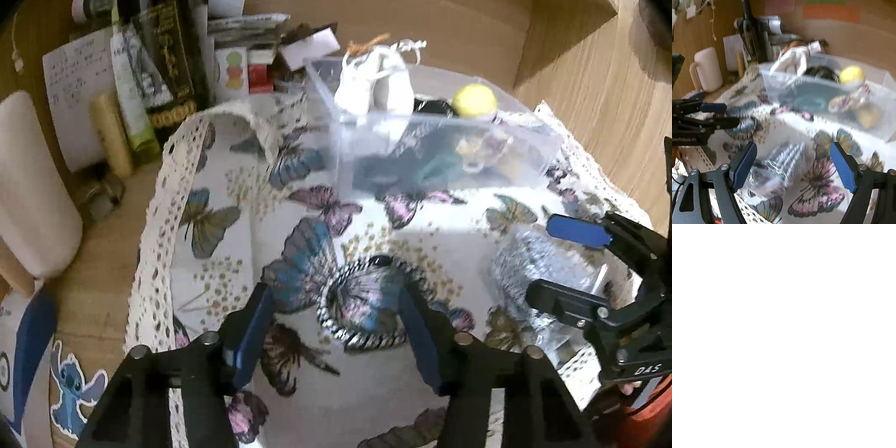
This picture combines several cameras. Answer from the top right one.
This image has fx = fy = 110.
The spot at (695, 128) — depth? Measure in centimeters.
Roughly 10.3 centimeters.
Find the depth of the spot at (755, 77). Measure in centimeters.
Looks like 33.6 centimeters.
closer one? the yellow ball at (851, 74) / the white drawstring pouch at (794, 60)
Pretty sure it's the yellow ball.
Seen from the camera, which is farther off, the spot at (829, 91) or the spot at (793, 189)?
The spot at (829, 91), I'd say.
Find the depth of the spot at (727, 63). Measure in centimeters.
Estimated at 39.7 centimeters.
